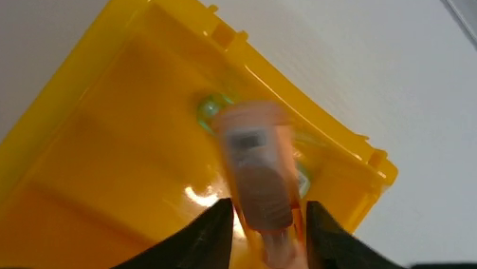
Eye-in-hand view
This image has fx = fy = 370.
Prompt: Does this frame include the yellow-orange bin? (yes/no)
Response: yes

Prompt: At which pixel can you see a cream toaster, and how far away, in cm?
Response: cream toaster not found

